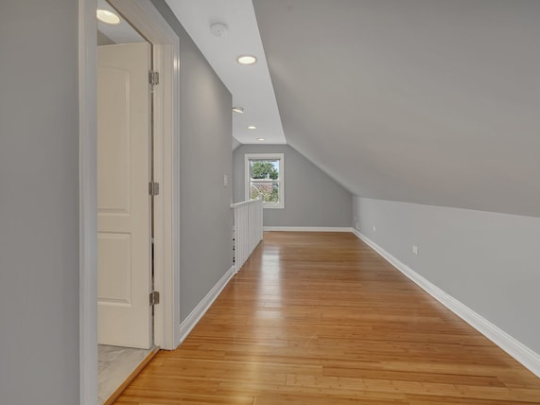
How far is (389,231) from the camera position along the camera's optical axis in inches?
169

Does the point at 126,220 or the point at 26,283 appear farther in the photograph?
the point at 126,220

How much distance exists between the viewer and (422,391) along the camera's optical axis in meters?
1.46

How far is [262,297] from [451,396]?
1.67 metres

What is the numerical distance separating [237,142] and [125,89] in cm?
520

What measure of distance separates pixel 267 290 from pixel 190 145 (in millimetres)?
1683

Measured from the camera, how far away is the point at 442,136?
162cm

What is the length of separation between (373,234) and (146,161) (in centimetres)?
444

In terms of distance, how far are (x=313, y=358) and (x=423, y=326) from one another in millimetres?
986

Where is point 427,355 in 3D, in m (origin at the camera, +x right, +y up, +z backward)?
(0.99, -0.96, -1.78)

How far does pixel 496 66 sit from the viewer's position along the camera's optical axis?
99 centimetres

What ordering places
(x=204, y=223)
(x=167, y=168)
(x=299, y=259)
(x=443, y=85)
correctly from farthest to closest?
(x=299, y=259) > (x=204, y=223) > (x=167, y=168) > (x=443, y=85)

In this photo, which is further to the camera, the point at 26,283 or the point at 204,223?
the point at 204,223

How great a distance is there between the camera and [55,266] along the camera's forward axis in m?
1.00

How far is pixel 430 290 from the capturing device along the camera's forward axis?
286 centimetres

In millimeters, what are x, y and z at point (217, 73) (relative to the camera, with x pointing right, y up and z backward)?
(-512, 1271, -2790)

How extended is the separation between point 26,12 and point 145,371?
1735 mm

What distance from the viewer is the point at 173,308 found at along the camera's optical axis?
72.4 inches

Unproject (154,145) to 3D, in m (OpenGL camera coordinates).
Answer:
(-0.74, 0.37, -1.82)

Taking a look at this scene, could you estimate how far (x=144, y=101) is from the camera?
5.91 ft

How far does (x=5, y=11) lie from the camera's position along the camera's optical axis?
87 centimetres

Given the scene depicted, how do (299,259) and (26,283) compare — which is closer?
(26,283)

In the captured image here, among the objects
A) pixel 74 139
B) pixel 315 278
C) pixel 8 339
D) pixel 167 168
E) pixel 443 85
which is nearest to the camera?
pixel 8 339
